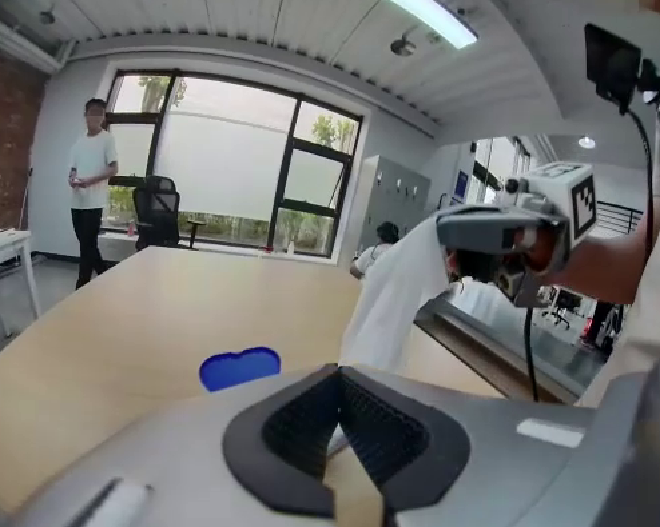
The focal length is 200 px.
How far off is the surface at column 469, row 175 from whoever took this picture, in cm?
328cm
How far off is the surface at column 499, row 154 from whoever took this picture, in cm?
346cm
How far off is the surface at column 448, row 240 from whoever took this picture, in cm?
15cm
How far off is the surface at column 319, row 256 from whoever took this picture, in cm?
310cm
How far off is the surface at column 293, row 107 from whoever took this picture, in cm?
241cm
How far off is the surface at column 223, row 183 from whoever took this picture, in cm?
247cm
